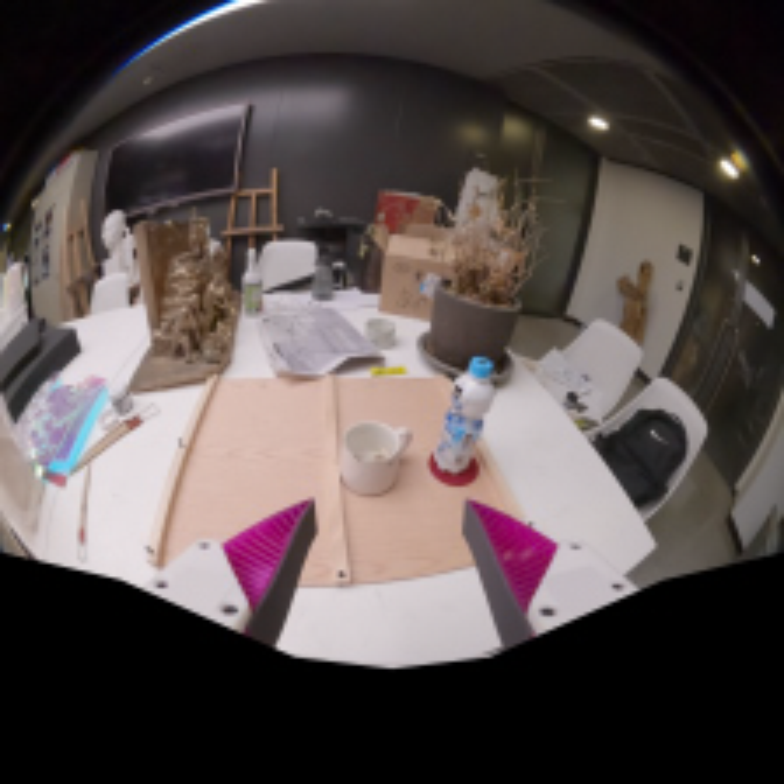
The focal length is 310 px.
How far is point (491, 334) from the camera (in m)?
0.681
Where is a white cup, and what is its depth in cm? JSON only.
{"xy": [369, 470], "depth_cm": 41.2}
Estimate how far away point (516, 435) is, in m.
0.609
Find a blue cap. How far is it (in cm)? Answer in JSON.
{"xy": [481, 369], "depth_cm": 39.3}
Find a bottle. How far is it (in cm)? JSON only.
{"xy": [470, 397], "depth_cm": 40.5}
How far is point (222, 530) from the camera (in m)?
0.351
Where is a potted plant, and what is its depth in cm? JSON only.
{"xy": [495, 243], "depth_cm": 67.9}
